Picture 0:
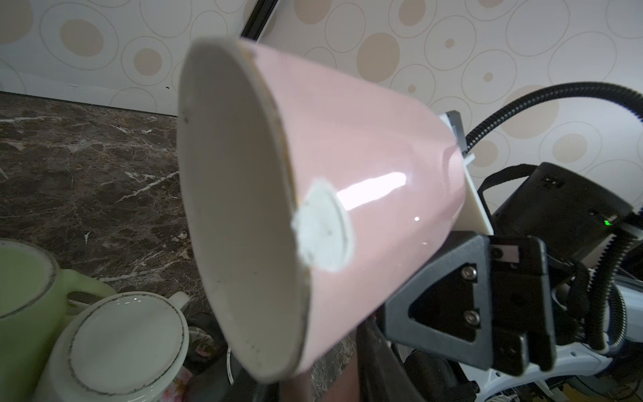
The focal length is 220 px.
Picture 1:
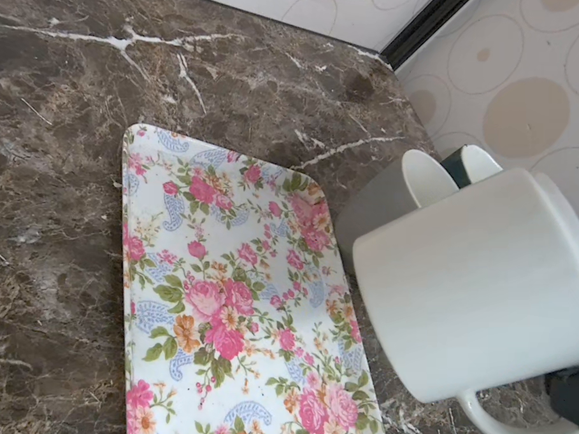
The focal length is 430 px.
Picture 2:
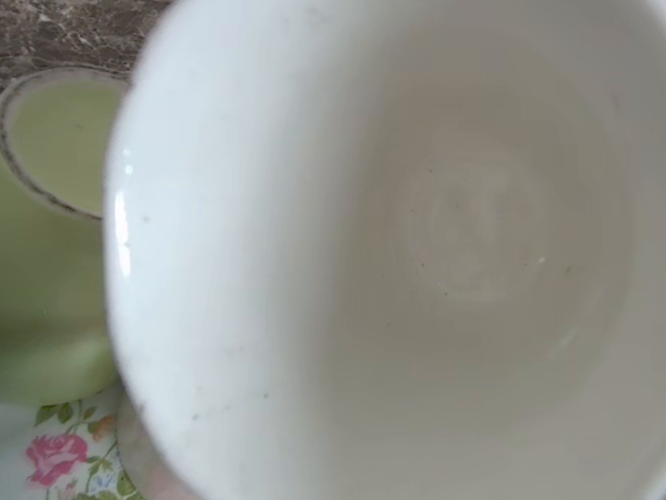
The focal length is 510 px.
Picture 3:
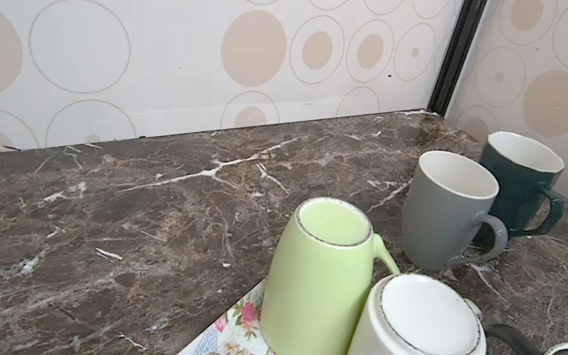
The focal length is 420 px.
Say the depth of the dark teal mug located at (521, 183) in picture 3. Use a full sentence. The dark teal mug located at (521, 183) in picture 3 has a depth from the camera of 42.5 centimetres.
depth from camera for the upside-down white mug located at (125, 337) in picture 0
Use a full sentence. Along the camera's viewing axis, the upside-down white mug located at (125, 337) in picture 0 is 16.9 centimetres out.
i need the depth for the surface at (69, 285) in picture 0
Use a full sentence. Measured from the camera, the surface at (69, 285) in picture 0 is 16.3 centimetres away.
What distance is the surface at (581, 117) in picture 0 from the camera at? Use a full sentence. The distance from the camera to the surface at (581, 117) in picture 0 is 47.1 centimetres.
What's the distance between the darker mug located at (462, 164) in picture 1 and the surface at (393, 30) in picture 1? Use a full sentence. Taking depth into account, the darker mug located at (462, 164) in picture 1 and the surface at (393, 30) in picture 1 are 43.2 centimetres apart.
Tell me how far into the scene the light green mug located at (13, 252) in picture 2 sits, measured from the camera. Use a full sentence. The image puts the light green mug located at (13, 252) in picture 2 at a depth of 15.8 centimetres.
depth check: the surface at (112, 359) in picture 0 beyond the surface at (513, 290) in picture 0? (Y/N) Y
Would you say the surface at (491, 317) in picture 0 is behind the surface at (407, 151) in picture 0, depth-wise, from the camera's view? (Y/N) Y
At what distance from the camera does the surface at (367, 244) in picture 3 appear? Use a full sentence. The range from the camera to the surface at (367, 244) in picture 3 is 28.8 centimetres.
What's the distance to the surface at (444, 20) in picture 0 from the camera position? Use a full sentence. The image puts the surface at (444, 20) in picture 0 at a depth of 50.7 centimetres.
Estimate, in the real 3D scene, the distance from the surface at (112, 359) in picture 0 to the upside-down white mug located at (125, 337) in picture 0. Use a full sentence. The distance of the surface at (112, 359) in picture 0 from the upside-down white mug located at (125, 337) in picture 0 is about 1.4 centimetres.
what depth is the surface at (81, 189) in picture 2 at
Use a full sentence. The distance from the camera to the surface at (81, 189) in picture 2 is 15.7 centimetres.
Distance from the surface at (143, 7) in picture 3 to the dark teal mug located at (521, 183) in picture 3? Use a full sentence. Measured point to point, the dark teal mug located at (521, 183) in picture 3 and the surface at (143, 7) in picture 3 are 47.9 centimetres apart.
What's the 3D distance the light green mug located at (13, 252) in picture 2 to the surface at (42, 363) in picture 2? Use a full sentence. The real-world distance between the light green mug located at (13, 252) in picture 2 and the surface at (42, 363) in picture 2 is approximately 4.9 centimetres.
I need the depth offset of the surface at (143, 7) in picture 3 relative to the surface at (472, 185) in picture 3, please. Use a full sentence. From the viewpoint, the surface at (143, 7) in picture 3 is farther than the surface at (472, 185) in picture 3 by approximately 11.1 centimetres.
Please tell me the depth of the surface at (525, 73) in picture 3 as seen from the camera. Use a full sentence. Looking through the camera, the surface at (525, 73) in picture 3 is about 71.4 centimetres away.
